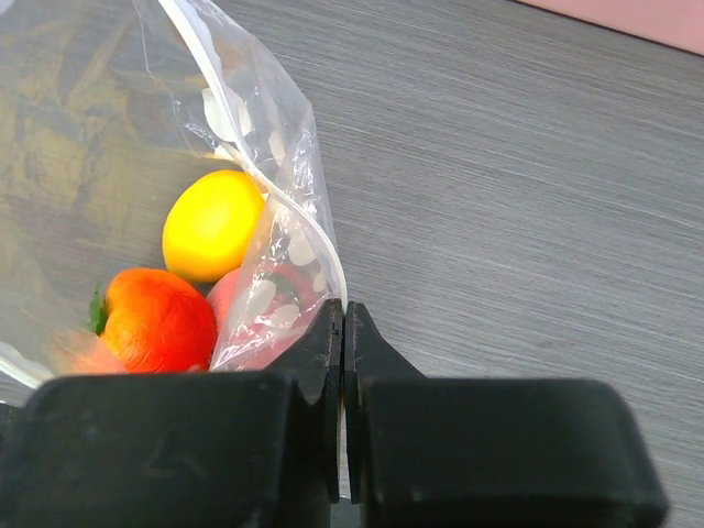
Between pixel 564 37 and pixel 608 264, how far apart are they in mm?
221

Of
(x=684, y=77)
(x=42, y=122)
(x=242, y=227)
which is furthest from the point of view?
(x=684, y=77)

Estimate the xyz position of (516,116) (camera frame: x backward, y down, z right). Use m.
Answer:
(-0.384, -0.132, 0.146)

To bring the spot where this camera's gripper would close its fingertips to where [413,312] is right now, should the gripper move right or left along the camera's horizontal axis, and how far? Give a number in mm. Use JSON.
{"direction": "right", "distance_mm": 49}

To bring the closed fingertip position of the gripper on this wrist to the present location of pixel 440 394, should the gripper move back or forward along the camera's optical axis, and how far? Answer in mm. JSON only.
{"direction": "back", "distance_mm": 115}

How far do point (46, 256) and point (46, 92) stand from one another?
13.7cm

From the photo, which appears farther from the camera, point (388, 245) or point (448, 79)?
point (448, 79)

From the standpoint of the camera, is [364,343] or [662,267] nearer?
[364,343]

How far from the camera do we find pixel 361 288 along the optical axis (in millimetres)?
340

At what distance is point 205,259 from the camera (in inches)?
10.96

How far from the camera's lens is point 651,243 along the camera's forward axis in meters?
0.369

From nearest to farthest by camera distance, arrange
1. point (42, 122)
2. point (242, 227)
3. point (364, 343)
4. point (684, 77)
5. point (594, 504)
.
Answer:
point (594, 504) < point (364, 343) < point (242, 227) < point (42, 122) < point (684, 77)

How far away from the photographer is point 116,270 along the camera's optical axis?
323 mm

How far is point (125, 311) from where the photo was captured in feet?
0.738

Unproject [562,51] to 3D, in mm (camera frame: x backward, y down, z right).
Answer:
(-404, -201, 198)

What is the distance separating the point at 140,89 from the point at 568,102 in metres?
0.375

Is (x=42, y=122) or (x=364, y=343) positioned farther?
(x=42, y=122)

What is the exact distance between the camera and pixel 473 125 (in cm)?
37.9

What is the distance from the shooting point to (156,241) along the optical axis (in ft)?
1.088

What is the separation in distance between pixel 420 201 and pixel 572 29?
9.38 inches

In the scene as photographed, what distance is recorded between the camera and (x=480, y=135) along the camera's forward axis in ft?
1.237

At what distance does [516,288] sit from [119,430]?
35.2 centimetres

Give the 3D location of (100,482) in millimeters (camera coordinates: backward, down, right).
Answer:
(-30, 16, -18)

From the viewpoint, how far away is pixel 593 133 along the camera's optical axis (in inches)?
15.25

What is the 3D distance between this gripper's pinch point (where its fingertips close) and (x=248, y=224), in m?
0.153

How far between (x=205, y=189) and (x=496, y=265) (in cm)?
23.2

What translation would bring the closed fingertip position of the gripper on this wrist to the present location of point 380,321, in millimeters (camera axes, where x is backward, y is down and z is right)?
(-186, 27, 23)
